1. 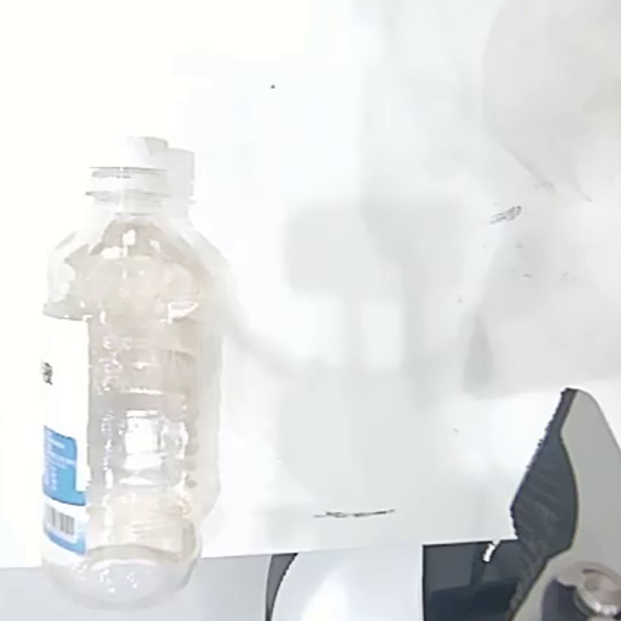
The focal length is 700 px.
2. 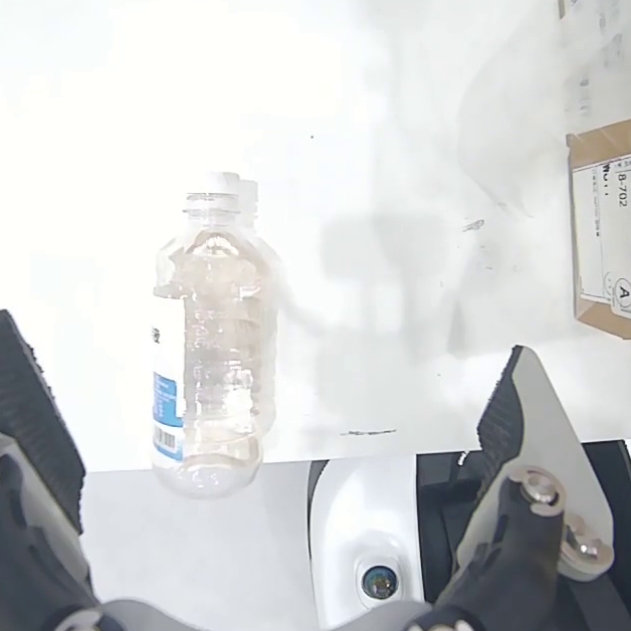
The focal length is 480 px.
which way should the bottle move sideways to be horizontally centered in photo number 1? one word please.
right
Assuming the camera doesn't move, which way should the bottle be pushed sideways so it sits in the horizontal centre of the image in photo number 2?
right
